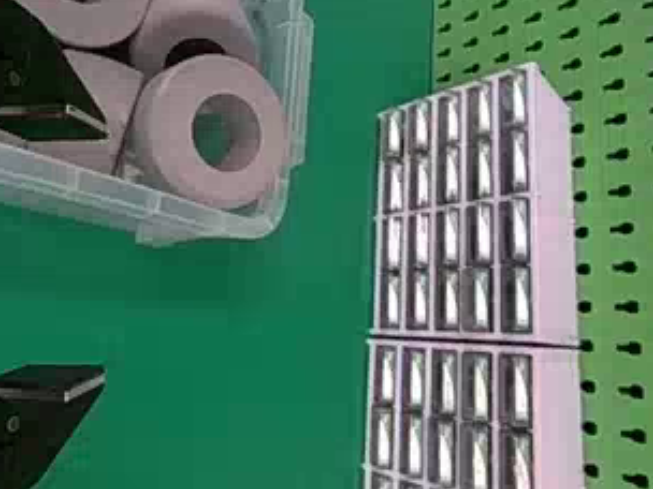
(1) Tell me the distance between the camera and pixel (544, 425). Report lengths in centimeters.
Solution: 48.7 cm
(2) Depth-wise, pixel (465, 479) or pixel (334, 232): which comes first?
Solution: pixel (465, 479)
(3) Estimate the camera's range to pixel (205, 125). Report lengths in centimeters.
Solution: 41.2 cm
(4) Pixel (553, 56) and pixel (237, 324): which is further from the camera?
Solution: pixel (553, 56)
(5) Could you estimate how far pixel (583, 157) is from the camera in centimeters?
Solution: 65.2 cm
(6) Give the 3D distance separating pixel (465, 479) and pixel (583, 157). Report lengths in centimeters.
Solution: 45.2 cm
